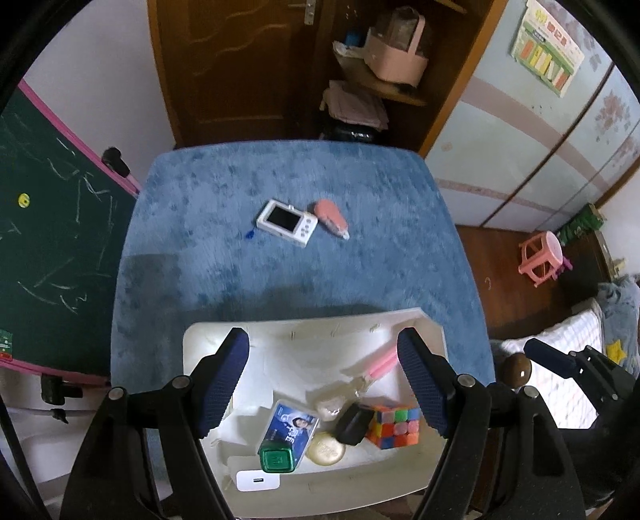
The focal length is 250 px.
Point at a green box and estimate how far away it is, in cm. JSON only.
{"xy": [276, 454], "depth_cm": 20.6}
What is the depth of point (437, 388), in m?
0.07
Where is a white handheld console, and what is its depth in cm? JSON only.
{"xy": [283, 221], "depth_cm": 38.5}
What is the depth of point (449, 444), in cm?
4.9
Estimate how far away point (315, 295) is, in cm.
36.3
